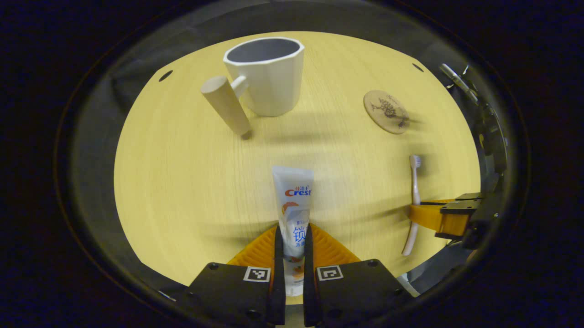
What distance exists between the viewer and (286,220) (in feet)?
0.389

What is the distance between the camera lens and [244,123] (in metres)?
0.143

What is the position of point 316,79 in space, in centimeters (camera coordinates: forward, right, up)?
(21.0, 4.3, 17.0)

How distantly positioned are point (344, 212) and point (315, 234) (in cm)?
6.5

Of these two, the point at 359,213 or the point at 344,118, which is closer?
the point at 359,213

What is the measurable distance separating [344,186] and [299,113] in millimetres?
129

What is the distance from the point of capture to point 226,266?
0.202ft

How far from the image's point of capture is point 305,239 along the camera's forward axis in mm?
114

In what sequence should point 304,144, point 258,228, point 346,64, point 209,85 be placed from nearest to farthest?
point 209,85
point 258,228
point 304,144
point 346,64

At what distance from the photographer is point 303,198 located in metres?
0.121

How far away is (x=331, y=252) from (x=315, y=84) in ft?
0.853

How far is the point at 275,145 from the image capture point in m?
0.184

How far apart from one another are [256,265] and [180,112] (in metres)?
0.290

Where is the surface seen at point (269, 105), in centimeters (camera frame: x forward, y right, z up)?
(16.2, -2.8, 8.4)

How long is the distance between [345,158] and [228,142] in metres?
0.160

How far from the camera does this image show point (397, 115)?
197mm

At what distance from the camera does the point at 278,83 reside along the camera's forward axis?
4.92 inches

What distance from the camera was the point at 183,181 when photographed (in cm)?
16.9

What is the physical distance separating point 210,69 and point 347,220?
0.423 meters

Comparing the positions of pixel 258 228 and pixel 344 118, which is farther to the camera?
pixel 344 118

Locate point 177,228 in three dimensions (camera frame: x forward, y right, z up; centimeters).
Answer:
(15.3, -18.2, -11.3)

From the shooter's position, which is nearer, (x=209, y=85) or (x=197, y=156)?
(x=209, y=85)

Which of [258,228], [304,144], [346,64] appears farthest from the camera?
[346,64]
